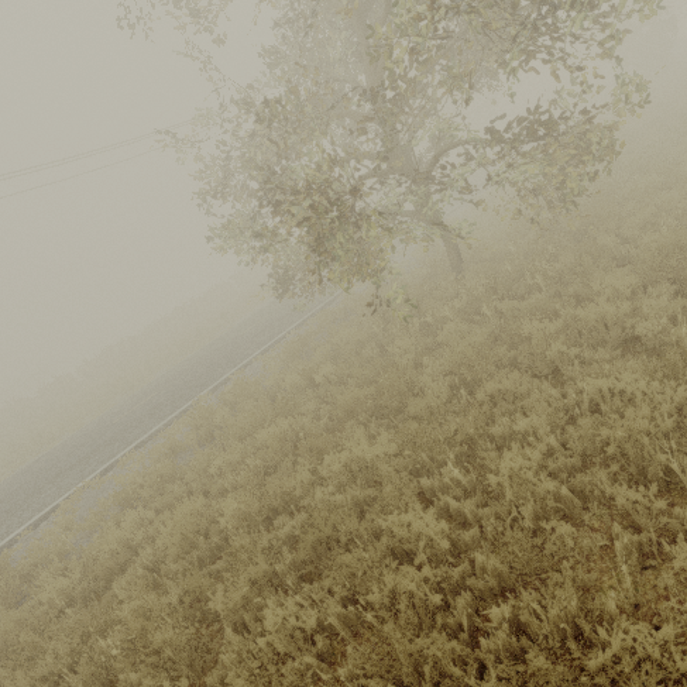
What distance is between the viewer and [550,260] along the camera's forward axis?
31.3 ft

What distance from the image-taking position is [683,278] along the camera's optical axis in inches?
263

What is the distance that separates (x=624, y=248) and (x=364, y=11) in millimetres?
7488

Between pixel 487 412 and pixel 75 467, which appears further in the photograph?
pixel 75 467

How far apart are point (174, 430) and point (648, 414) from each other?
10.5 m

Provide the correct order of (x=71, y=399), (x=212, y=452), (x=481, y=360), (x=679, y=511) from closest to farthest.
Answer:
(x=679, y=511), (x=481, y=360), (x=212, y=452), (x=71, y=399)

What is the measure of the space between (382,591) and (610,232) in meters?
8.67

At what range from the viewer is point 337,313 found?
14.6 metres

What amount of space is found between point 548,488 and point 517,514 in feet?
1.24

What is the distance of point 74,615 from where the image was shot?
608 centimetres

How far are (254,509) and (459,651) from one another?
12.3 feet

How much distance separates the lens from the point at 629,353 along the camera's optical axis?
6.01 meters

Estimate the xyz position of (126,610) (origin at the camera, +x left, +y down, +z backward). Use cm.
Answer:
(249, 307, -499)

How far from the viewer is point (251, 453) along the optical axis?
27.6 ft

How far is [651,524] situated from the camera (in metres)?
3.55

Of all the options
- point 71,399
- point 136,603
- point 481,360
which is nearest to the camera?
point 136,603

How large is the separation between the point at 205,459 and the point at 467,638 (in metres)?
6.17

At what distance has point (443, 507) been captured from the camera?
15.9 ft

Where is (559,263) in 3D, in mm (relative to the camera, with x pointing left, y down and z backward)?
(-4057, -1471, -8511)

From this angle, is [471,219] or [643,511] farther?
[471,219]

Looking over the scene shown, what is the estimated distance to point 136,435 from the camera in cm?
1279

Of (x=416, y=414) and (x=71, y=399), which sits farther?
(x=71, y=399)

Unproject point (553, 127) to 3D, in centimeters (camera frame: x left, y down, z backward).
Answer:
(-371, -375, -821)
